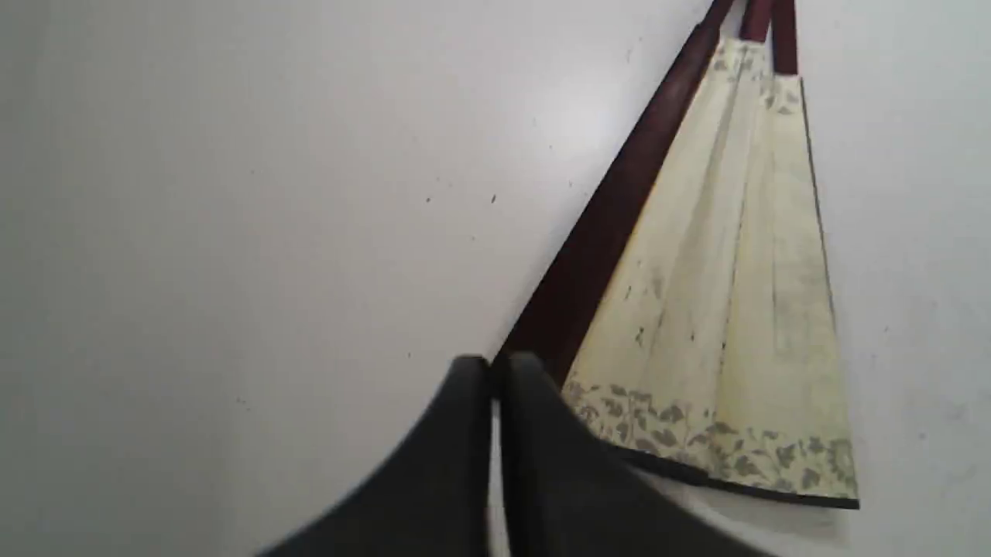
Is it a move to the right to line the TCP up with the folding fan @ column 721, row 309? yes
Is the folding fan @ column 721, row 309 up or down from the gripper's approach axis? down
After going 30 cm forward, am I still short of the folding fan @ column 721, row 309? no
